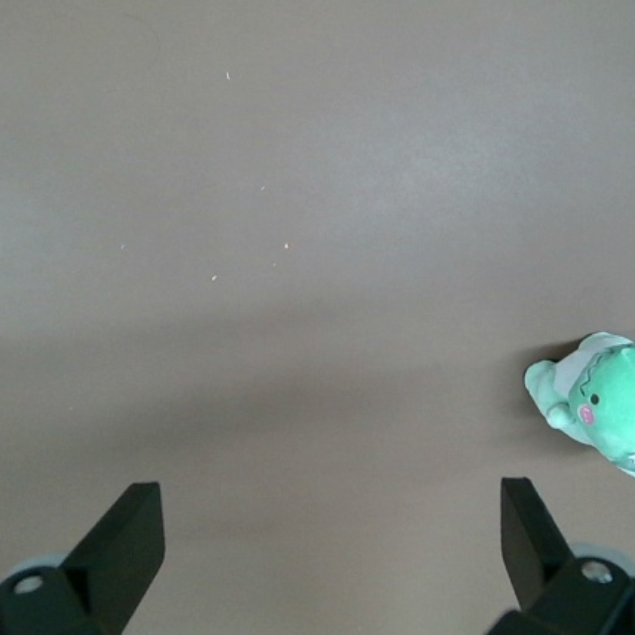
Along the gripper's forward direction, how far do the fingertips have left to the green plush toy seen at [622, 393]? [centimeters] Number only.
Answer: 26.0
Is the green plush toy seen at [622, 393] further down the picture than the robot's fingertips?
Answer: no
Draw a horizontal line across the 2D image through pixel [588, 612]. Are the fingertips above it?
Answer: yes
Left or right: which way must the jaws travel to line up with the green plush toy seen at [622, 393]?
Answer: right
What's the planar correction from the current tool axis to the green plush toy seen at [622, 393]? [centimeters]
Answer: right: 20.3 and down: 5.6
